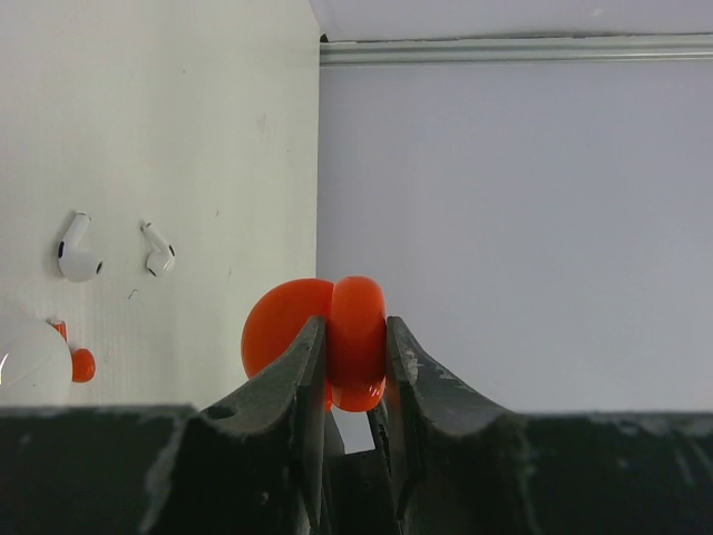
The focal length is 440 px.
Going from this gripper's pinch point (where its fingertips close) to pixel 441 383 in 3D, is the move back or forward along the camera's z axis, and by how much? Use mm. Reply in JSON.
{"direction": "back", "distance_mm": 61}

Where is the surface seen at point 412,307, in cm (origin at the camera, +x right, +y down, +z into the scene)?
(9.1, 7.4, 80.0)

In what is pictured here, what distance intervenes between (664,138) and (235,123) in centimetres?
72.3

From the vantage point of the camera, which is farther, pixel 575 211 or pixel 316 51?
pixel 575 211

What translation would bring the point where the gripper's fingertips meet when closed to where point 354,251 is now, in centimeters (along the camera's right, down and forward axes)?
(-1.3, -4.7, 65.6)

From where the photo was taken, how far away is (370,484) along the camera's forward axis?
0.204m

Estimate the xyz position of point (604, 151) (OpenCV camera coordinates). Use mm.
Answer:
(417, -200, 745)

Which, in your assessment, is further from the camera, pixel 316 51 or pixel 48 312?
pixel 316 51

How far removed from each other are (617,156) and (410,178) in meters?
0.358

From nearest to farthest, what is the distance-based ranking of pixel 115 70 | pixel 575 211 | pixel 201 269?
pixel 115 70, pixel 201 269, pixel 575 211

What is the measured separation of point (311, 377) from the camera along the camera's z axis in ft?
0.312

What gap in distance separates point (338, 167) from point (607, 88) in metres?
0.486

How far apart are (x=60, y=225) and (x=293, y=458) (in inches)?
7.14

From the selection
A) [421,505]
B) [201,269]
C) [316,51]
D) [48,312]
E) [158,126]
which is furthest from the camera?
[316,51]

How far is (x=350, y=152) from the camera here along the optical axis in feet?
2.611

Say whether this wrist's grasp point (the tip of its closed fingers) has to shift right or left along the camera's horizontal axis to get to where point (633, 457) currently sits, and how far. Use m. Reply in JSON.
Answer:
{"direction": "right", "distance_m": 0.023}

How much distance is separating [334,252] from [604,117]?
526mm

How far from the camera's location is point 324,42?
2.514ft

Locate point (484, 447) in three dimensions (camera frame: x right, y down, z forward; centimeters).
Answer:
(1.2, 1.8, 4.3)

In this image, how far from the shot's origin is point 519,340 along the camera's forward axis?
78.2cm

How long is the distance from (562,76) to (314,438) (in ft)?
2.697

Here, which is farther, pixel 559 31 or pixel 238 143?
pixel 559 31

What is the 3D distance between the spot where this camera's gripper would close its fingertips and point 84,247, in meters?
0.146

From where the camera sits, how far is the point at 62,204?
0.635 ft

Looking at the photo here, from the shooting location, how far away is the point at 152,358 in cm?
26.6

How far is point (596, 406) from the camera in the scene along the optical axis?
0.774 metres

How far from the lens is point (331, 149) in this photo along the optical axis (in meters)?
0.799
